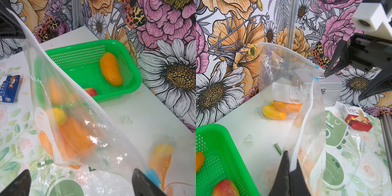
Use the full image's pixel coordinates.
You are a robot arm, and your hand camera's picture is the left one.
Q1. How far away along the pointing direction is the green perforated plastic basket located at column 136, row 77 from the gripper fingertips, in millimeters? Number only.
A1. 356

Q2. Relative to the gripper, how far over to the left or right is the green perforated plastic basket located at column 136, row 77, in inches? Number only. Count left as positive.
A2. -8

